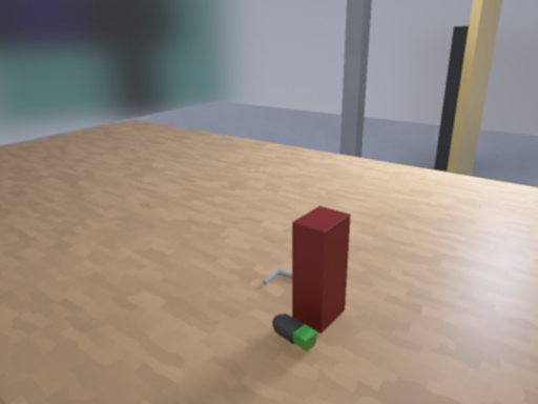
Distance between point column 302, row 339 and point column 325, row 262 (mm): 66
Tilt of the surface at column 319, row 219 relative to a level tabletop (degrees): 0
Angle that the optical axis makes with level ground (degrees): 23
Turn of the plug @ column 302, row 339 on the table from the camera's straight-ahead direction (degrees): 43
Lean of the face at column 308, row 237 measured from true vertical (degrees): 0
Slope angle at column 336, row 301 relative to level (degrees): 90
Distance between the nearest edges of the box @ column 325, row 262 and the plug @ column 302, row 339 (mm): 8
